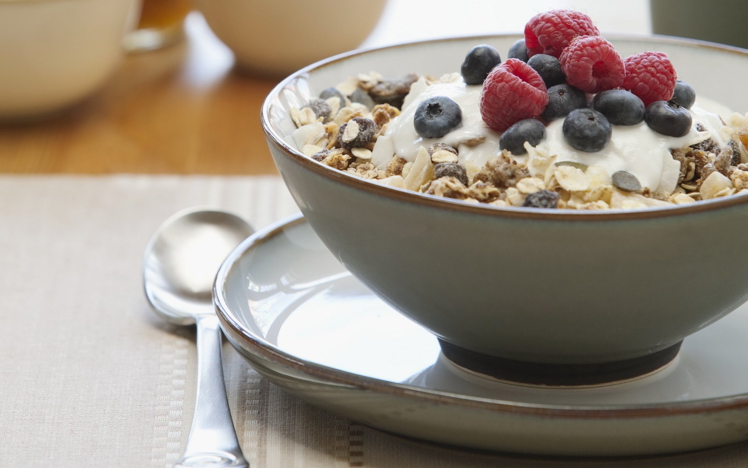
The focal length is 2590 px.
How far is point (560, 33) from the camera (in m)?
0.820
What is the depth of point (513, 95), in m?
0.793
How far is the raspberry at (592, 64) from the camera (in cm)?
79.8
